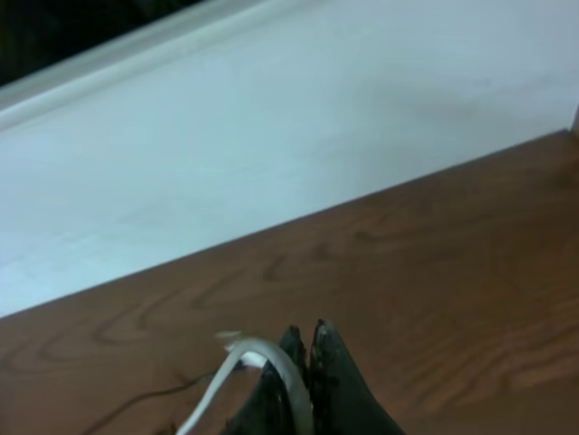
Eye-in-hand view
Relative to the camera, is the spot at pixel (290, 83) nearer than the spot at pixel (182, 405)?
yes

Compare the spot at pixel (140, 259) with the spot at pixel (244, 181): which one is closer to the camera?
spot at pixel (244, 181)

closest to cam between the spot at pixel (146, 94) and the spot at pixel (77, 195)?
spot at pixel (146, 94)

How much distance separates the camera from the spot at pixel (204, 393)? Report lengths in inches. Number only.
23.2

